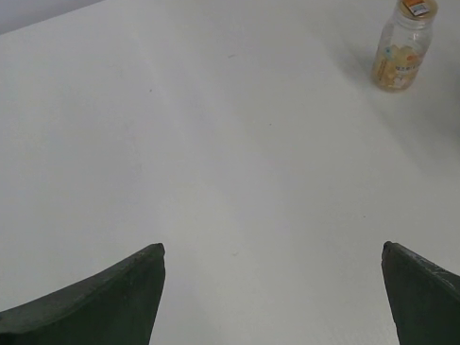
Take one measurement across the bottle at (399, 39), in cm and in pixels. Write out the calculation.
True size ≈ 4.8 cm
Opposite edges: (383, 32), (425, 51)
Apparent size = √((425 − 383)² + (51 − 32)²) = 46 px
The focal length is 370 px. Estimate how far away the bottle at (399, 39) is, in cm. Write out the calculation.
Depth = focal length × true size ÷ apparent size = 370 × 4.8 ÷ 46 = 38.6 cm
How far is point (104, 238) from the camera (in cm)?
36.0
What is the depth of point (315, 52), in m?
0.46
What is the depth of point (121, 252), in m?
0.35
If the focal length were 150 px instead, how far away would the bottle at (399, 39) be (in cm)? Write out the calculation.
Depth = focal length × true size ÷ apparent size = 150 × 4.8 ÷ 46 = 15.7 cm
